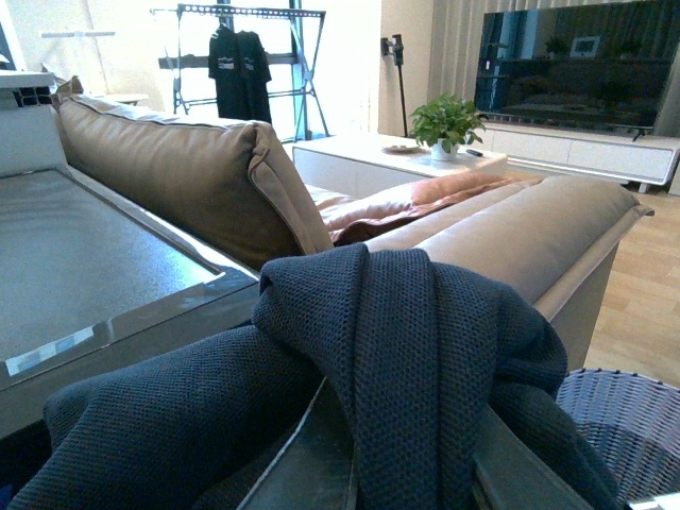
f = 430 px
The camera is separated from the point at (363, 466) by 6.2 centimeters.
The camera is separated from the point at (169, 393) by 8.5 centimeters.
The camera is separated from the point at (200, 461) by 8.3 centimeters.
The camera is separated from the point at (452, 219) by 82.5 centimeters.
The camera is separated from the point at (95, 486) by 7.6 centimeters.
